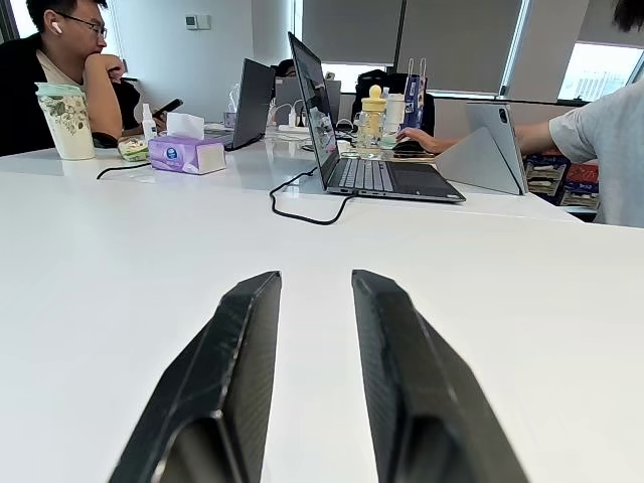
(1) How far is the open laptop located at (381, 175) located from the purple tissue box located at (186, 154)?
1) 16.0 inches 2) 54.0 inches 3) 36.0 inches 4) 24.0 inches
Solution: 1) 16.0 inches
(2) what depth is the patterned cup located at (63, 122) at
1) 144.9 inches 2) 80.9 inches 3) 25.3 inches 4) 45.2 inches
Solution: 3) 25.3 inches
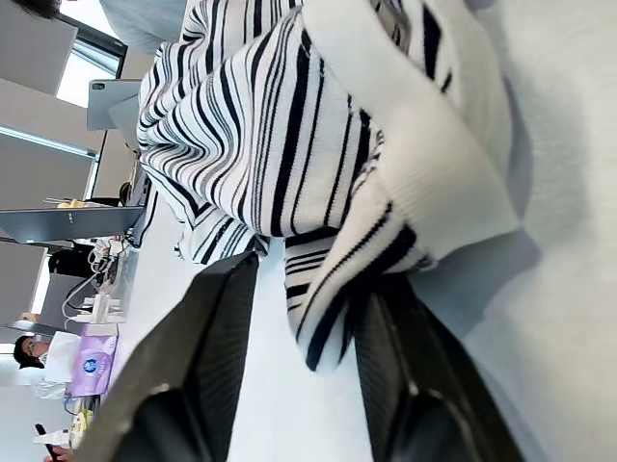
(3) How far is pixel (540, 427) located from the white hem located at (405, 184)?
1) 3.8 inches 2) 6.0 inches 3) 9.5 inches 4) 2.4 inches
Solution: 4) 2.4 inches
(4) what depth is the white hem located at (405, 184) at
1) 1.5 inches 2) 2.4 inches
Solution: 2) 2.4 inches
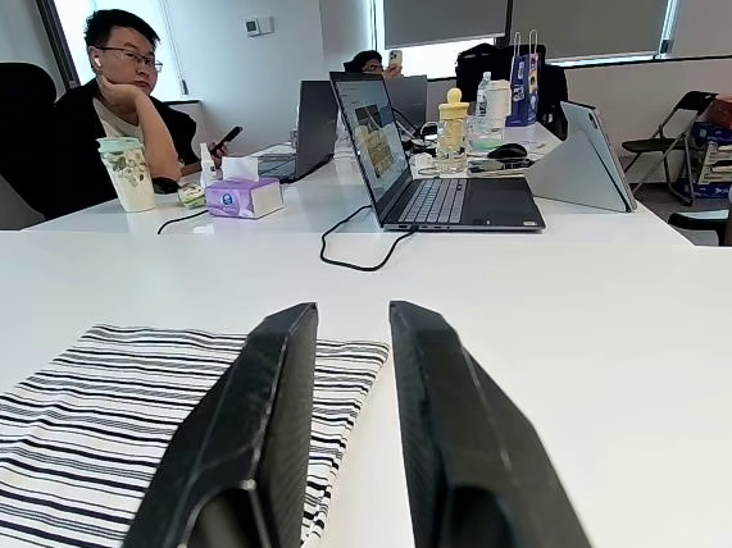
(5) How far is the open laptop located at (437, 201) located from pixel (613, 433)?
1) 20.8 inches 2) 9.5 inches 3) 45.4 inches
Solution: 1) 20.8 inches
(6) what depth is the open laptop located at (437, 201) at
1) 52.7 inches 2) 28.7 inches
Solution: 2) 28.7 inches
